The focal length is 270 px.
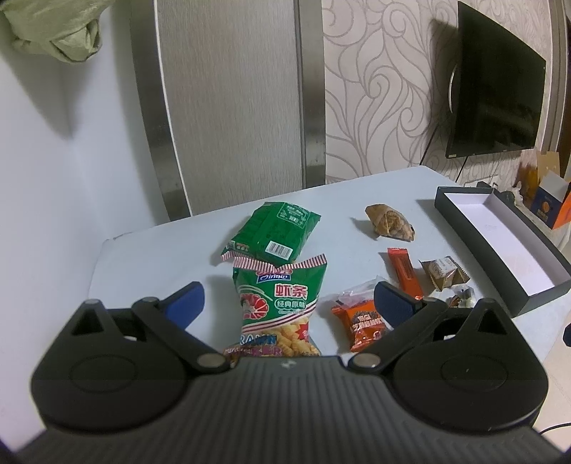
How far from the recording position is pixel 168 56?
1.284 ft

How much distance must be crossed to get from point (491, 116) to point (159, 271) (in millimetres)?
1096

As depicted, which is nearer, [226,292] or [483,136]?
[226,292]

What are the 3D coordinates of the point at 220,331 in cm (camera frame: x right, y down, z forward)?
(-7.9, 12.7, 27.7)

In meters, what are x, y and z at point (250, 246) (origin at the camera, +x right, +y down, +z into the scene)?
(-0.051, 0.034, 0.339)

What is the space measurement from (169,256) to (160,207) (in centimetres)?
24.0

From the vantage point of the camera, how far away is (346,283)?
33.2 cm

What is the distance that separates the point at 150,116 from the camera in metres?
0.433

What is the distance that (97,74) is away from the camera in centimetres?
38.1

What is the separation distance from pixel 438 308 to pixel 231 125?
0.513m

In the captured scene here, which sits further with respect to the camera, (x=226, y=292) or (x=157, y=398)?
(x=226, y=292)

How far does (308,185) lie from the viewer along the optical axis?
633 millimetres

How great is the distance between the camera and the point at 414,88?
0.654m

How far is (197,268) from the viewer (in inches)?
14.47

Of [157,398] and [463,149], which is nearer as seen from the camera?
[157,398]

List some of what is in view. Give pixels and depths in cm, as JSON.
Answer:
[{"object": "green prawn-cracker bag", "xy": [277, 307], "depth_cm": 23.4}]

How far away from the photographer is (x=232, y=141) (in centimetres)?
52.7

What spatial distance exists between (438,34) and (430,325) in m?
0.897
